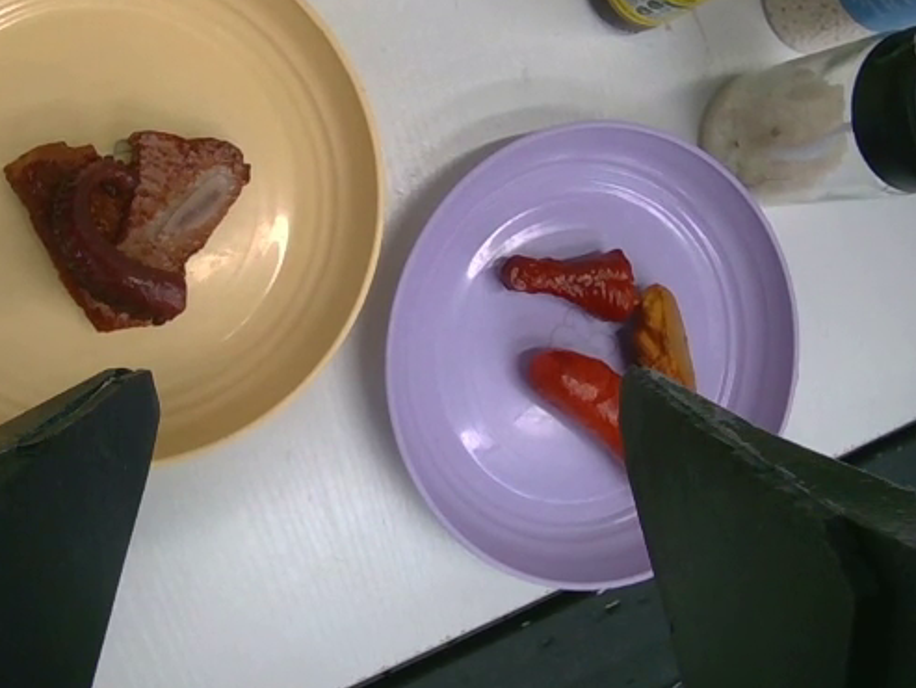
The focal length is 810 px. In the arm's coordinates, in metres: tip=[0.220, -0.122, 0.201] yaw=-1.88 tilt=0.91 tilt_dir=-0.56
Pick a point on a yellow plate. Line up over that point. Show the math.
Yellow plate: at (77, 25)
Going straight down, the gripper lands at: (254, 331)
Error right in the picture ≈ -0.066 m
Error up in the picture ≈ 0.114 m
Picture right, in the arm's axes = (cos(yaw), sin(yaw)) = (cos(-1.88), sin(-1.88)) = (-0.304, -0.953)
Picture up, in the arm's axes = (-sin(yaw), cos(yaw)) = (0.953, -0.304)
Move = error right * picture right + error up * picture up = -0.066 * (-0.304, -0.953) + 0.114 * (0.953, -0.304) = (0.129, 0.028) m
Goal = tip + move = (0.220, -0.122) + (0.129, 0.028) = (0.349, -0.094) m
Length of the move = sqrt(0.129^2 + 0.028^2) = 0.132 m
Lined up before the move (within 0.02 m)? 0.132 >= 0.02, so no
